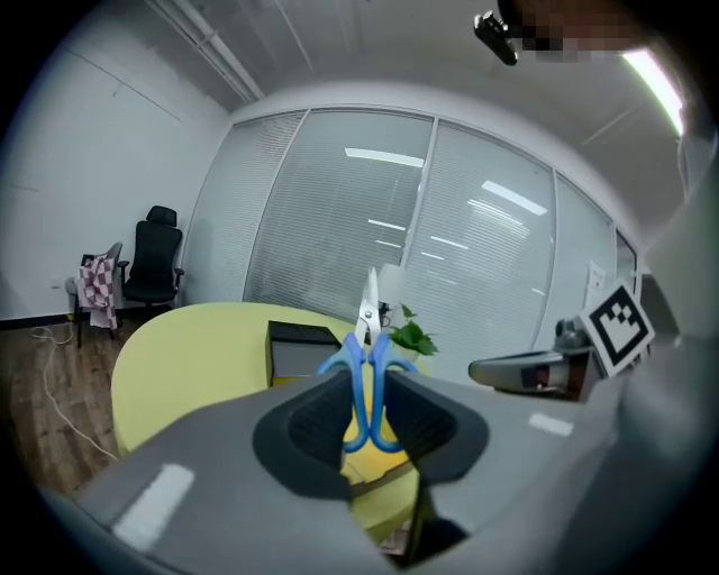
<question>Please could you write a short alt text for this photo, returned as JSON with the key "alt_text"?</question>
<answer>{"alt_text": "Wide-angle view from a gripper holding blue-handled scissors in an office with a yellow-green table, a potted plant and a glass partition."}</answer>
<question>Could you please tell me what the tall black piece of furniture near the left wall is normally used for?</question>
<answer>It is an office chair, which is normally used for sitting on, often at a desk.</answer>
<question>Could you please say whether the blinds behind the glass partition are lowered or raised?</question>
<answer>Lowered</answer>
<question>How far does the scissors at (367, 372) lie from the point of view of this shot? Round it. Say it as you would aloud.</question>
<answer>fifty centimetres</answer>
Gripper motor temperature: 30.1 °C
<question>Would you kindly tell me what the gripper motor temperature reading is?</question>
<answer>The gripper motor temperature is 30.1 °C.</answer>
